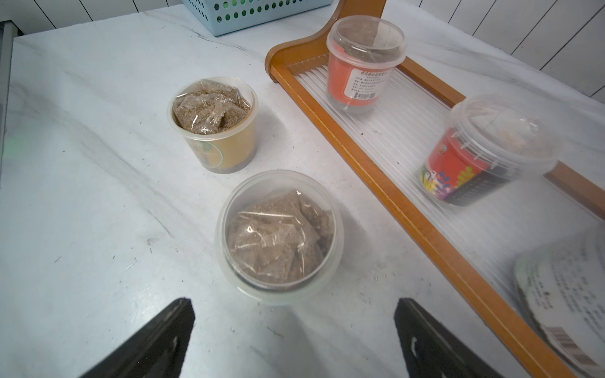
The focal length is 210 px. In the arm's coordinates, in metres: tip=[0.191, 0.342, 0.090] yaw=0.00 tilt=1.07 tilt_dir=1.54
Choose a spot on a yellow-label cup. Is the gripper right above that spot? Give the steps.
Yellow-label cup: pixel (214, 124)
Going straight down, the gripper lands at: (290, 324)
Error right in the image ≈ -0.070 m
Error up in the image ≈ 0.132 m
Image right, in the arm's axes = (cos(yaw), sin(yaw)) = (cos(0.00), sin(0.00)) = (1.000, 0.000)
Image up, in the arm's axes = (-sin(yaw), cos(yaw)) = (0.000, 1.000)
Move = error right · image right + error up · image up = -0.070 · (1.000, 0.000) + 0.132 · (0.000, 1.000) = (-0.070, 0.132) m
Target = tip + move = (0.191, 0.342) + (-0.070, 0.132) = (0.121, 0.474) m
Length of the move = √((-0.070)² + 0.132²) = 0.149 m
Lined up (within 0.02 m)? 0.149 ≥ 0.02, so no
